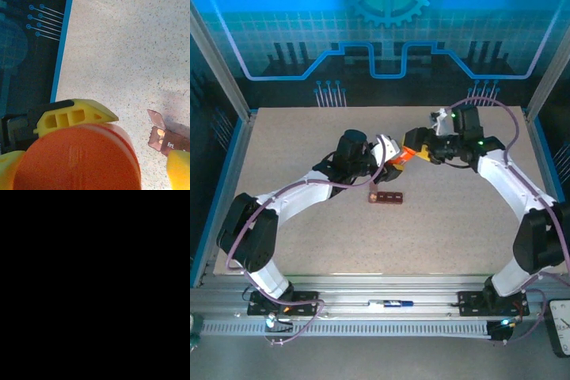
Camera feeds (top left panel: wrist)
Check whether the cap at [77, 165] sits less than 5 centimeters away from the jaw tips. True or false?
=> True.
